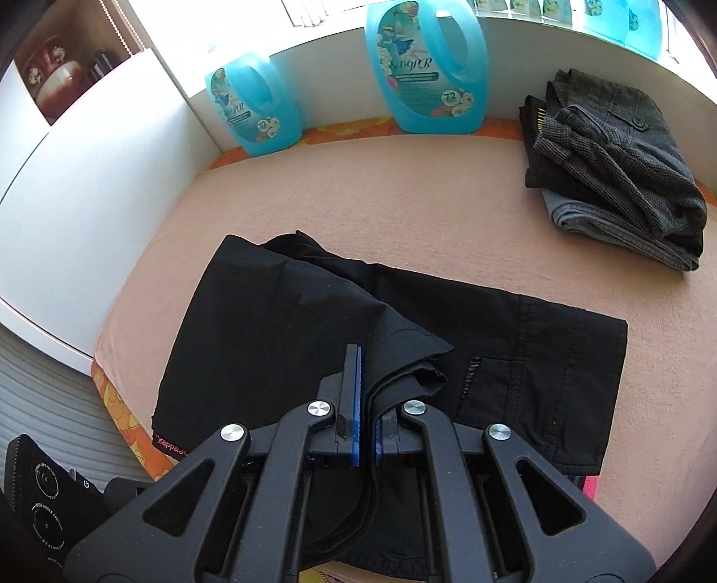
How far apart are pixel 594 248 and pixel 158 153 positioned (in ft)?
2.595

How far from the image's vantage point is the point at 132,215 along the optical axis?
41.7cm

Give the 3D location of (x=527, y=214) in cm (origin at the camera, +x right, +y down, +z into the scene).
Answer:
(17.0, -6.9, 24.1)

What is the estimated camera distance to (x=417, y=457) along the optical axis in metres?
0.062

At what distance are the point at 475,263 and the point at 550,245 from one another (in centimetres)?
8.2

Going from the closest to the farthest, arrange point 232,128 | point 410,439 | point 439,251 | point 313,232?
point 410,439
point 439,251
point 313,232
point 232,128

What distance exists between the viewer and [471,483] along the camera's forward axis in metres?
0.046

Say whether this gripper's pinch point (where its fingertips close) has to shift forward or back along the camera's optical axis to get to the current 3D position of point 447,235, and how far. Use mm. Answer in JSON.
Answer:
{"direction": "forward", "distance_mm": 126}

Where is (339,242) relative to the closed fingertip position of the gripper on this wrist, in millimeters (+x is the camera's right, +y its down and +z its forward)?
(-24, -78, 160)

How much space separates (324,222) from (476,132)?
267mm

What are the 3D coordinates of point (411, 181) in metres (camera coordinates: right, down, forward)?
(0.060, -0.120, 0.313)

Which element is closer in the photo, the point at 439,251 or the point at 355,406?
the point at 355,406

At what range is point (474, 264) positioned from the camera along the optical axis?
0.751ft

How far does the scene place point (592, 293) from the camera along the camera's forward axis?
0.583 feet

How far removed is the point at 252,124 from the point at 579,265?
545 mm

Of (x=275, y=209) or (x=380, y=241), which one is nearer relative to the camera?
(x=380, y=241)

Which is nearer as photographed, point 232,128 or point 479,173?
point 479,173

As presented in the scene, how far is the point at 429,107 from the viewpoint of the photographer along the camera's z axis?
332 millimetres

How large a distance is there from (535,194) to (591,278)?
0.379 feet

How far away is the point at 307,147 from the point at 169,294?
0.339 meters

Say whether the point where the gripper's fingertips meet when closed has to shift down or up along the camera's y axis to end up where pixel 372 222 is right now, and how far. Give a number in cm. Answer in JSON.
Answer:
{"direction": "up", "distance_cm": 10.0}

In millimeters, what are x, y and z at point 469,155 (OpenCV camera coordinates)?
(141, -166, 315)

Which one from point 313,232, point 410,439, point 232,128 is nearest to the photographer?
point 410,439

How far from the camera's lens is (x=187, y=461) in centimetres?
5.0

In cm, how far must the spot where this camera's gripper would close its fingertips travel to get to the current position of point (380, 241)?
16.4

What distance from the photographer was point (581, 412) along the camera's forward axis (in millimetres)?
125

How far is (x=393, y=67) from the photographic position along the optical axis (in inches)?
11.54
